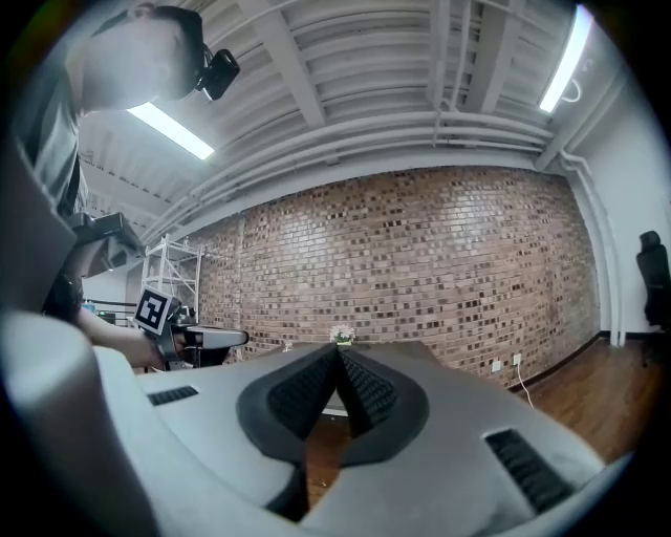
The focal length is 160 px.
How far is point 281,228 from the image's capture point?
5.412 feet

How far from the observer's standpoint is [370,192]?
146.2cm

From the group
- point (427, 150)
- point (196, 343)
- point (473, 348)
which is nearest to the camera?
point (196, 343)

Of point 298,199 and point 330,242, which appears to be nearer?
point 330,242

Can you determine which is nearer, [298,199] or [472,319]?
[472,319]

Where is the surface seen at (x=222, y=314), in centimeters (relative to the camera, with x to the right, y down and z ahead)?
(-141.6, 62.1, 167.6)

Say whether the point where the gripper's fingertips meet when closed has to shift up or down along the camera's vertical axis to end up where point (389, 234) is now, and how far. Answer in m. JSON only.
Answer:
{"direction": "up", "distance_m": 0.318}

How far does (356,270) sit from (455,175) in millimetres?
1416

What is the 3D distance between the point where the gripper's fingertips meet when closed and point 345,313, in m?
1.269

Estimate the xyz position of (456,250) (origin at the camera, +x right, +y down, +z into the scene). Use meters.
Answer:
(1.032, -0.122, 1.165)

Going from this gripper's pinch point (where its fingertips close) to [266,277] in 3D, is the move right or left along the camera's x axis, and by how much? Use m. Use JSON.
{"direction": "left", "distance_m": 0.727}

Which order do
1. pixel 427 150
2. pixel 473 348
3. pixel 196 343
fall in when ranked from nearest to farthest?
pixel 196 343, pixel 473 348, pixel 427 150

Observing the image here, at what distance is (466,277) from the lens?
1.107 meters

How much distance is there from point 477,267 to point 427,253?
478mm

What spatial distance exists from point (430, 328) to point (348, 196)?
1418 mm

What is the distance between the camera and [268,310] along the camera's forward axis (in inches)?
59.49

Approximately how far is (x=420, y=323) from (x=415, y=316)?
0.075 metres

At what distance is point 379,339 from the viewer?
3.961 feet

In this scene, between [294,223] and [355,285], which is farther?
[294,223]

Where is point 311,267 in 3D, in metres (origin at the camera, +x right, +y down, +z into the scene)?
(-0.231, 0.033, 1.471)

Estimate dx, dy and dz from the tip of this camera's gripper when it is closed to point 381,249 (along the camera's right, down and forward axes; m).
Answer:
(0.395, -0.186, 1.232)

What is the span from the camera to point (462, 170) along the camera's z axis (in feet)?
4.100

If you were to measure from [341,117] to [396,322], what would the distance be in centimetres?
206.7

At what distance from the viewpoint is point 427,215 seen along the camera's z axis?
1.282 m

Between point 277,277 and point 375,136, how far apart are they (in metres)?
1.636

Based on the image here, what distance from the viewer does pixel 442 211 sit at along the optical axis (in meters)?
1.249

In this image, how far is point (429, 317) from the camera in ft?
3.727
